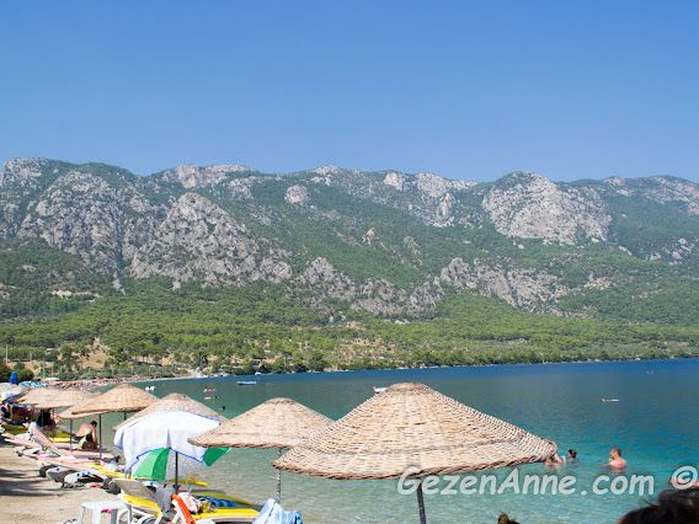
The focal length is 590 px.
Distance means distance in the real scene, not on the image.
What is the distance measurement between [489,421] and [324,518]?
10.7 meters

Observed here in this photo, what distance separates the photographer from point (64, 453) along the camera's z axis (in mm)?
20679

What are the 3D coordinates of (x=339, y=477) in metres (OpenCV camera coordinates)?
(-0.11, 2.20, 5.99)

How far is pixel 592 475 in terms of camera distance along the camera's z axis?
22284mm

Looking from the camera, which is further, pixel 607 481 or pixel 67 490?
pixel 607 481

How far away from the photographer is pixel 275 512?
7.96 metres

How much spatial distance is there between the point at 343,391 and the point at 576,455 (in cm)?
5136

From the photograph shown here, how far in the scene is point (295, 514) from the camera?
323 inches

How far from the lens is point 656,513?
58.0 inches

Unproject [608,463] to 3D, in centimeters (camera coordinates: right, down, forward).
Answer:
(1055, 822, 2429)

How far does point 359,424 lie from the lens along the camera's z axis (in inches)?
255

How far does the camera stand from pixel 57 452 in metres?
19.8

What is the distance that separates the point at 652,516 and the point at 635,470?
2585 cm

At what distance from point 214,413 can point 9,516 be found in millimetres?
4567

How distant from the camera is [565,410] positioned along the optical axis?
48177 millimetres

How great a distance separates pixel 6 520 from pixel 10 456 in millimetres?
11000

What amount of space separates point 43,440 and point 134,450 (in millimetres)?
11296

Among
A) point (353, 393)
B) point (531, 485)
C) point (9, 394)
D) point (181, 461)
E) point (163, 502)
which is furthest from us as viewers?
point (353, 393)

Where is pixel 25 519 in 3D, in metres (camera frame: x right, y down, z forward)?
(-6.62, 5.27, 11.84)

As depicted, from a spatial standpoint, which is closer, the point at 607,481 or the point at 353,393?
the point at 607,481

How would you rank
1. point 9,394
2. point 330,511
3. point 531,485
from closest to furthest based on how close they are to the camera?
1. point 330,511
2. point 531,485
3. point 9,394

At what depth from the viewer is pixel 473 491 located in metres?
19.0

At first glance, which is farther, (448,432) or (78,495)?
(78,495)
